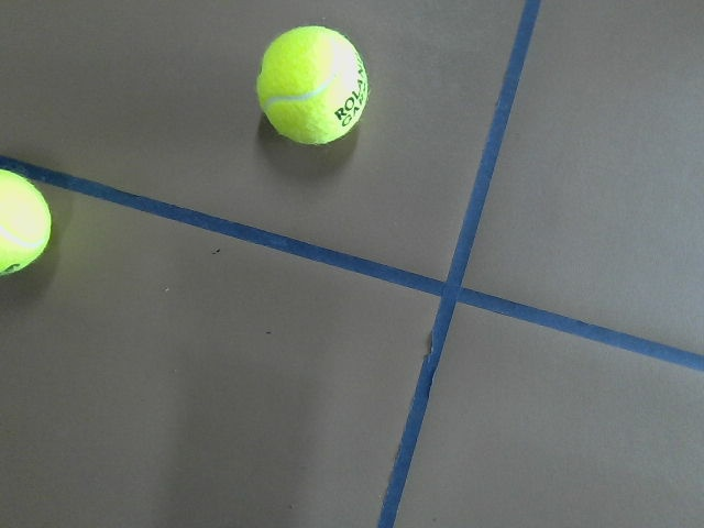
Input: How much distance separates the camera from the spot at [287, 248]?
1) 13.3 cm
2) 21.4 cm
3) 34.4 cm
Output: 3
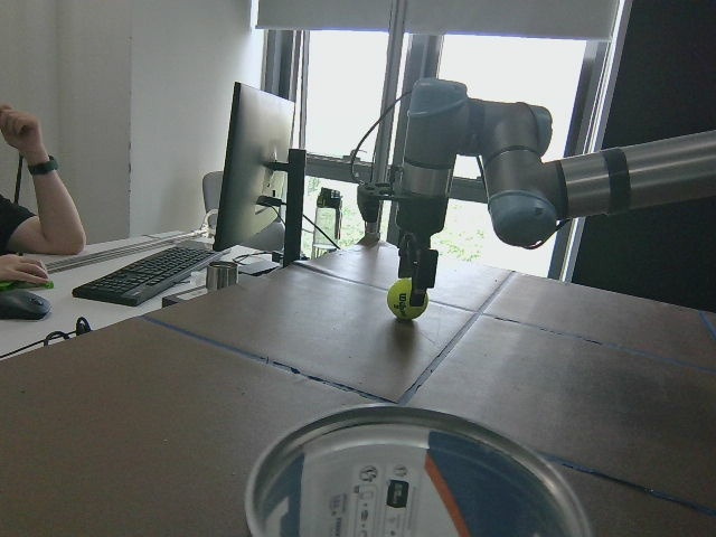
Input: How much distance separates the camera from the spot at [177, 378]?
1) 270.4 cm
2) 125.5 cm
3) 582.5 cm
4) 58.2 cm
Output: 4
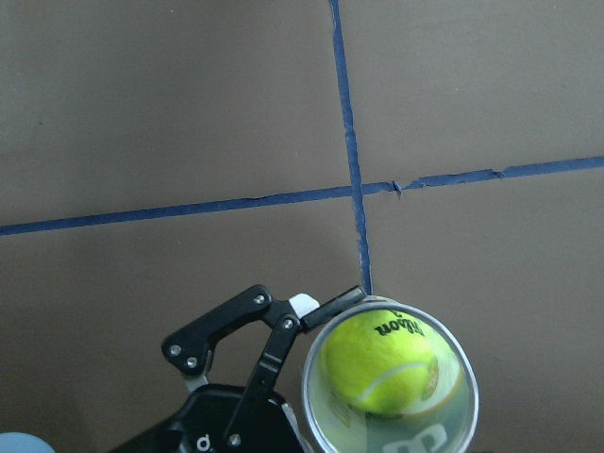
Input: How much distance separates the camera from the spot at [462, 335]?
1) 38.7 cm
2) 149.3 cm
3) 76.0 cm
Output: 1
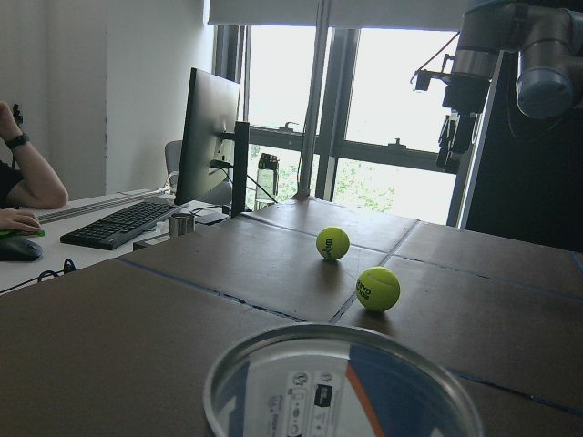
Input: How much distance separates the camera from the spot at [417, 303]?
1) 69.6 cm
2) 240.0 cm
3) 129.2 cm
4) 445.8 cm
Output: 1
